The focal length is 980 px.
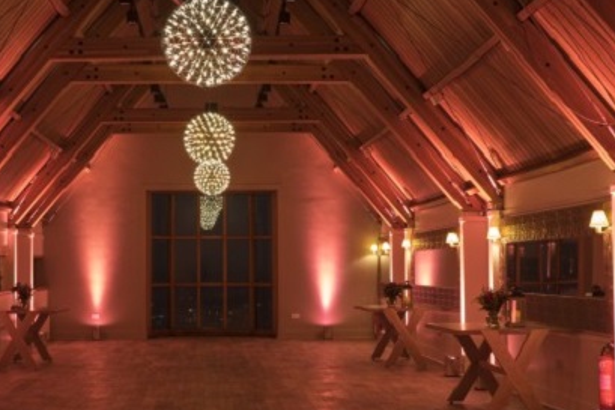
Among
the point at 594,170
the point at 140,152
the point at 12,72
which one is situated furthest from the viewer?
the point at 140,152

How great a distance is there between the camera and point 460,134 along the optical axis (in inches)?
445

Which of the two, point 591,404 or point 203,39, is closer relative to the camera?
point 203,39

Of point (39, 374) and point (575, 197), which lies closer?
point (575, 197)

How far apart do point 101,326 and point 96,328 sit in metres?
0.10

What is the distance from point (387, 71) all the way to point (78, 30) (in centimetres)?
347

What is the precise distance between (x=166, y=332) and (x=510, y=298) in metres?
9.40

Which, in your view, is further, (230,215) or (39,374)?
(230,215)

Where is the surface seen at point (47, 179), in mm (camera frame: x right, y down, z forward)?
(-4123, -406, 15312)

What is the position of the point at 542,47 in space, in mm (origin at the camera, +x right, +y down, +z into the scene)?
(1836, -1244, 7973)

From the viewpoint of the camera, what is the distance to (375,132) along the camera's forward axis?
14269 millimetres

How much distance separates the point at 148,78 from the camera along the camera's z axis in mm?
12570

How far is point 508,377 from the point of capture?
9.10m

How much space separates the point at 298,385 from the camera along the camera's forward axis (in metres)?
11.4

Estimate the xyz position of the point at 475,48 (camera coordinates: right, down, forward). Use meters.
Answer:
(1.52, -1.42, 9.14)

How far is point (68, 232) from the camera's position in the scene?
58.0 feet

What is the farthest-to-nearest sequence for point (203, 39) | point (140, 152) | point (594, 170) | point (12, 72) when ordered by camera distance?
1. point (140, 152)
2. point (12, 72)
3. point (594, 170)
4. point (203, 39)

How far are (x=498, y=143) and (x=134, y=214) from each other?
8.78 metres

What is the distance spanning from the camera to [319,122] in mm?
16423

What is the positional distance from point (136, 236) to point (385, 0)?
8.98 meters

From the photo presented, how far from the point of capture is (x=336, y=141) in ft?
55.2

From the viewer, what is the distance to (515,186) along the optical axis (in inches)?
438

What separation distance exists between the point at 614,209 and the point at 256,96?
34.2 feet
